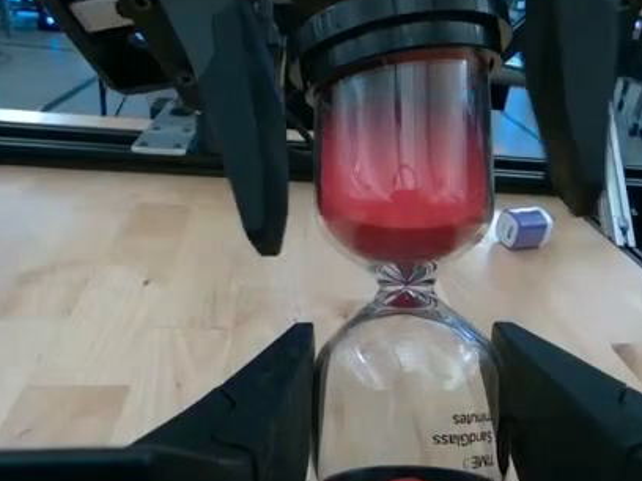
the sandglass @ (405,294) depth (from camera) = 9.3cm
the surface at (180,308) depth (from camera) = 31.3cm
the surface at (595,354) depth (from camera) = 30.0cm
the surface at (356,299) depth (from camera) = 33.4cm
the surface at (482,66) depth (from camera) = 9.3cm
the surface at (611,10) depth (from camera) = 9.3cm
